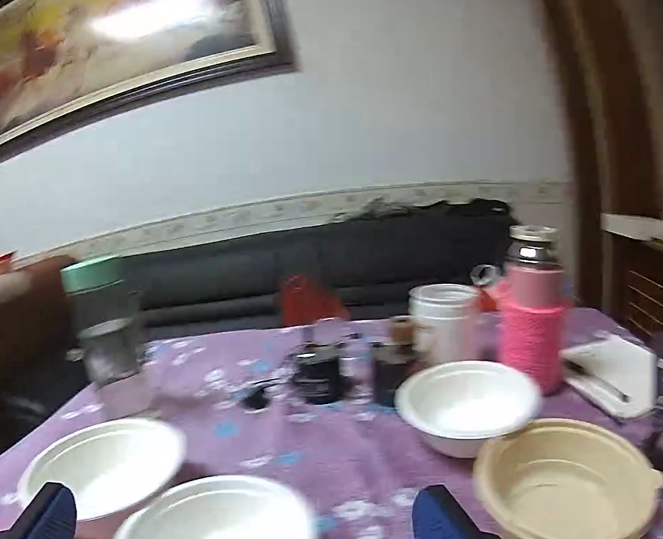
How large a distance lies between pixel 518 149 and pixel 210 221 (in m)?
1.404

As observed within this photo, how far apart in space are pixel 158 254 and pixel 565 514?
1696 mm

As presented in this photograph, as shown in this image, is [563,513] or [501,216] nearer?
[563,513]

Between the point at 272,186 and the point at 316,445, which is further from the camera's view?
the point at 272,186

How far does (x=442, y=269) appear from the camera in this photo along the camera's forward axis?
5.116 feet

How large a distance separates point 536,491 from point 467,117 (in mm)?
1732

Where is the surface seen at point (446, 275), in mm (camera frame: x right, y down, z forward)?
(428, 10, 1560)

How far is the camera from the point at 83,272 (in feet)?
1.342

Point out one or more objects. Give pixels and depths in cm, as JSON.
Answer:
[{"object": "pink flask", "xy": [533, 323], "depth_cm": 42.3}, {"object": "larger white bowl", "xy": [105, 466], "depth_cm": 32.9}, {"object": "small white bowl", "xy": [467, 407], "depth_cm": 39.6}, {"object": "green lid", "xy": [93, 275], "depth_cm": 41.4}, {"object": "tan bowl", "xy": [568, 487], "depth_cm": 28.0}, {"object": "napkin", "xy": [606, 365], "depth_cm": 46.4}]

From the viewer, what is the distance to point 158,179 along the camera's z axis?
5.759 ft

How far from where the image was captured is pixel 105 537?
0.231 m

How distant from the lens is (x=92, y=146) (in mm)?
1717

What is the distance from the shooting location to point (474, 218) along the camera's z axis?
5.236 feet

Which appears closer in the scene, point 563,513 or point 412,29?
point 563,513

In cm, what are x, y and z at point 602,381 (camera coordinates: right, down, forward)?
(33.0, 10.7, 42.6)

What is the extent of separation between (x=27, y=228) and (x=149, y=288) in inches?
34.79

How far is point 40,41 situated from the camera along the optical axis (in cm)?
159.8

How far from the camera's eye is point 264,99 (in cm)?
171.1
